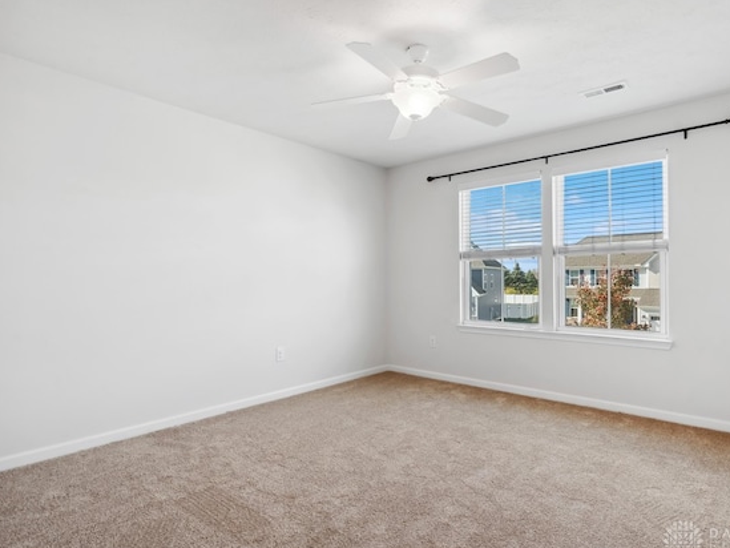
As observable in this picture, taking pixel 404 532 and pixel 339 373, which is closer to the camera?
pixel 404 532

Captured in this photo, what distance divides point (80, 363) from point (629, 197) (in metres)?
4.20

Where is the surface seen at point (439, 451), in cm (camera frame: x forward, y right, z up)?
(285, 48, -113)

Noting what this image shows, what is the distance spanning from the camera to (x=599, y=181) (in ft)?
12.3

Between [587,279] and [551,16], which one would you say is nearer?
[551,16]

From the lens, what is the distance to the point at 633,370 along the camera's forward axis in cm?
349

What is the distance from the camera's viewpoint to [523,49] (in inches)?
99.6

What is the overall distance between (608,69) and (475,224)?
2031 mm

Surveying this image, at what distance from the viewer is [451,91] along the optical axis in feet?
10.1

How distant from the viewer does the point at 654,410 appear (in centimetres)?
338

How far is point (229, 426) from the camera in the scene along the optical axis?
340 cm

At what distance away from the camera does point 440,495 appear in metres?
2.28

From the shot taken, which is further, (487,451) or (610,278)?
(610,278)

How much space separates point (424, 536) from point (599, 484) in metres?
1.07

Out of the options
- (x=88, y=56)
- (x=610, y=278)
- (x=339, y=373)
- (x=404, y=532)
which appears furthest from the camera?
(x=339, y=373)

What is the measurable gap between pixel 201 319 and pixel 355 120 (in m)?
2.02

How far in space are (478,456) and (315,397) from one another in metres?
1.81

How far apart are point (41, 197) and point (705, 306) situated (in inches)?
177

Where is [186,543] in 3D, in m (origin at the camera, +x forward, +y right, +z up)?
(1.94, -0.75, -1.13)

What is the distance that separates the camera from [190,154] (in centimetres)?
355

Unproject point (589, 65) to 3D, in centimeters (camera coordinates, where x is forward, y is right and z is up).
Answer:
(270, 138, 128)

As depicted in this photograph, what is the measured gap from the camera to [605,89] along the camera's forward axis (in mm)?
3035

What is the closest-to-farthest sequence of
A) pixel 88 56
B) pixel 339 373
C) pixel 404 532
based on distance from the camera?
pixel 404 532 → pixel 88 56 → pixel 339 373
